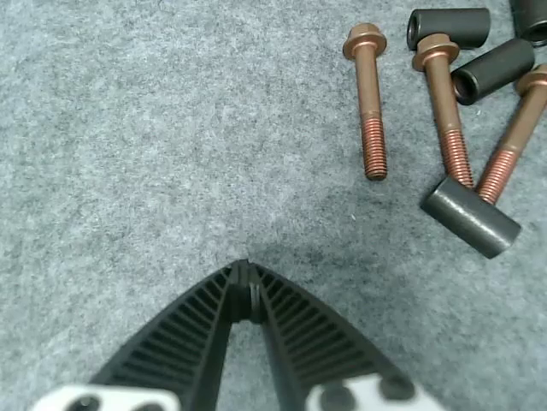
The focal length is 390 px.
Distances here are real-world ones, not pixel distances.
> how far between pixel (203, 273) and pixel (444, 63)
14.4 centimeters
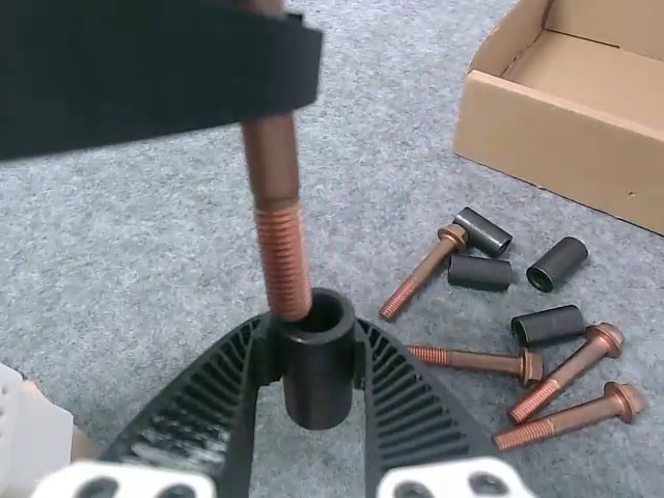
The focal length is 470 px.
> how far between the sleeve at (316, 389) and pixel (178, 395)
4.1 centimeters
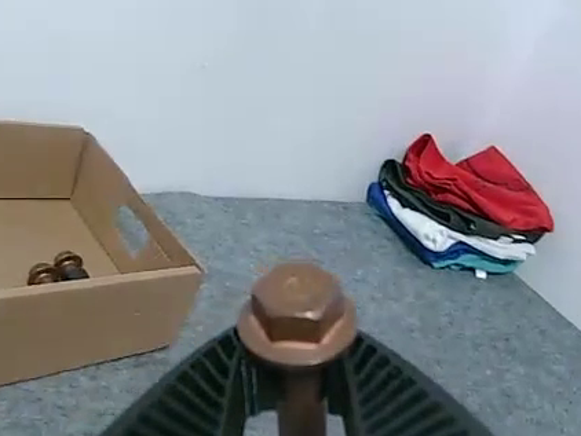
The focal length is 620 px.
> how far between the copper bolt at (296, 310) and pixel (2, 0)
44.0 centimeters
